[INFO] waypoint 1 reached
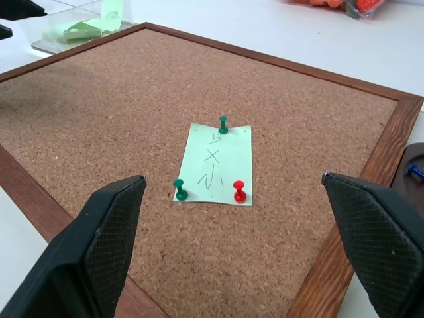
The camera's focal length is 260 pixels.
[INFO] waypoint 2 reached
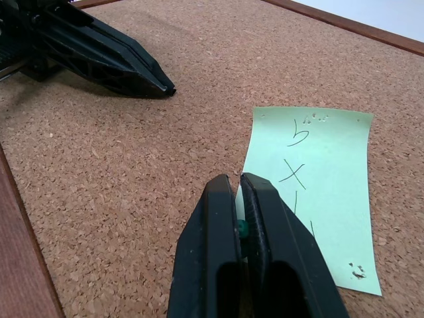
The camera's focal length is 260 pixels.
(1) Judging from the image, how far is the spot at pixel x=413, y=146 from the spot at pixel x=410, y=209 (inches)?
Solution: 1.6 in
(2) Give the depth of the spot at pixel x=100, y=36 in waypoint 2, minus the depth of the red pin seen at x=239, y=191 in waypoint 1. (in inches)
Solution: -1.1 in
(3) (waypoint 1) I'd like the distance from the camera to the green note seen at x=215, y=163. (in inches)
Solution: 7.3 in
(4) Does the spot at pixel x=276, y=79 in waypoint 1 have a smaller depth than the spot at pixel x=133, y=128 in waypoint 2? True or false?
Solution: False
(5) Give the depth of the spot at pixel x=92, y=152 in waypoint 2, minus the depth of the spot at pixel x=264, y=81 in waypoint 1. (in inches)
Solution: -5.9 in
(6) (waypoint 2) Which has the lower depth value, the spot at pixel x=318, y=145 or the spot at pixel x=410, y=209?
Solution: The spot at pixel x=410, y=209
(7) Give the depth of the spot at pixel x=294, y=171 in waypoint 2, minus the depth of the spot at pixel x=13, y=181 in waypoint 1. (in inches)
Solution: -2.7 in
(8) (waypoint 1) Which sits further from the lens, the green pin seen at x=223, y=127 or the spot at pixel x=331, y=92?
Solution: The spot at pixel x=331, y=92
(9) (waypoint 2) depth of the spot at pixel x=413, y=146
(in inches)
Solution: 4.9 in
